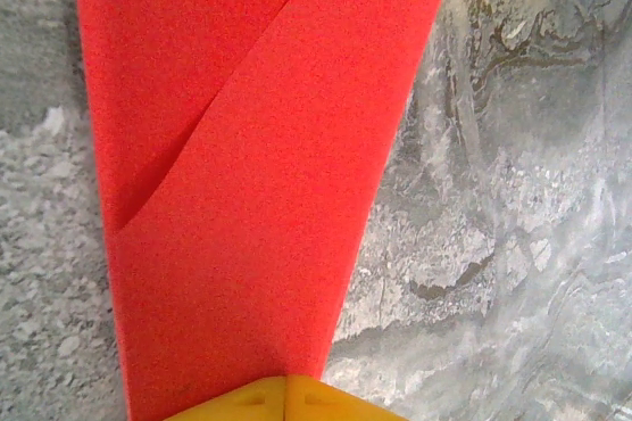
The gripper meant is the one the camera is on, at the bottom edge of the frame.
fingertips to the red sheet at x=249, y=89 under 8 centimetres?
Yes.

